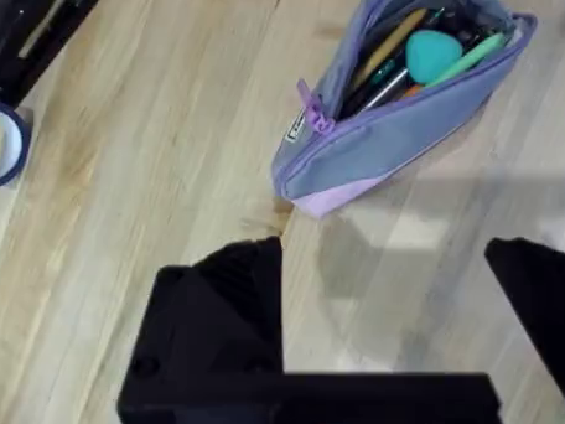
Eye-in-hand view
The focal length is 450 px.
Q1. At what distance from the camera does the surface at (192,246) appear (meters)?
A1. 0.454 meters

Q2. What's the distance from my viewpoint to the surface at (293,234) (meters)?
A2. 0.421 meters

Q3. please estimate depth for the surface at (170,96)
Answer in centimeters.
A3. 46.7 centimeters

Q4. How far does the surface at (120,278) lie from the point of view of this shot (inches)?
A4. 18.9 inches

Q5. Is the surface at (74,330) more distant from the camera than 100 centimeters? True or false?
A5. false

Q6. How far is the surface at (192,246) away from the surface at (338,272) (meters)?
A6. 0.151 meters

